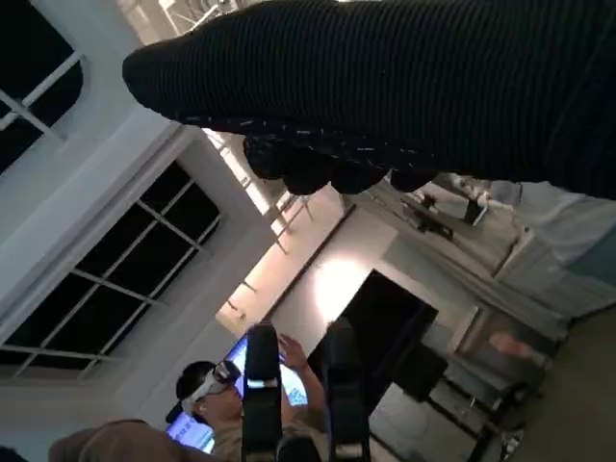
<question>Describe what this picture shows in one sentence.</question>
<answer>A tilted view of an indoor room with dark gridded windows, a person wearing a headset near glowing screens, and a black ribbed glove-like object close to the camera.</answer>
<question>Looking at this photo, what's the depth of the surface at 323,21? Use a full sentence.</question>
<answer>The z-distance from the camera to the surface at 323,21 is 2.6 inches.</answer>
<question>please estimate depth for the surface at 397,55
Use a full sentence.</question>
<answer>Measured from the camera, the surface at 397,55 is 2.4 inches away.</answer>
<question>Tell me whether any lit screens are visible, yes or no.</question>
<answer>Yes, near the bottom.</answer>
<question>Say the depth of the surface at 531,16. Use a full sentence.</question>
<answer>In camera coordinates, the surface at 531,16 has a depth of 2.1 inches.</answer>
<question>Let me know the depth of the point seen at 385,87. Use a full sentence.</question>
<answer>Seen from the camera, the point seen at 385,87 lies at a depth of 2.5 inches.</answer>
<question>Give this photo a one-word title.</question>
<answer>Workspace</answer>
